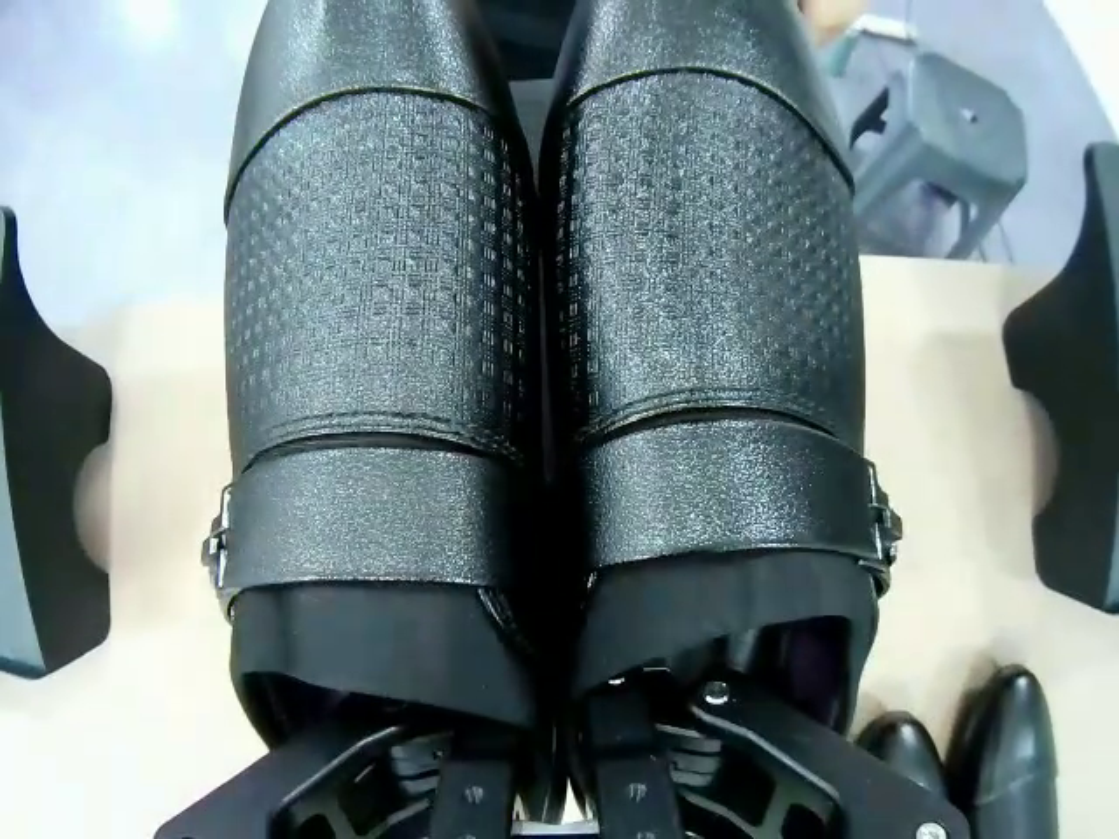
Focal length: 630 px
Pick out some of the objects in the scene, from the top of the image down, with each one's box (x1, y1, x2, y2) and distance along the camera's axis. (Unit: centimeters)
1. gray plastic stool: [851, 52, 1028, 259]; 88.5 cm
2. black plastic part: [1004, 143, 1119, 614]; 27.0 cm
3. black plastic part: [0, 208, 112, 678]; 27.0 cm

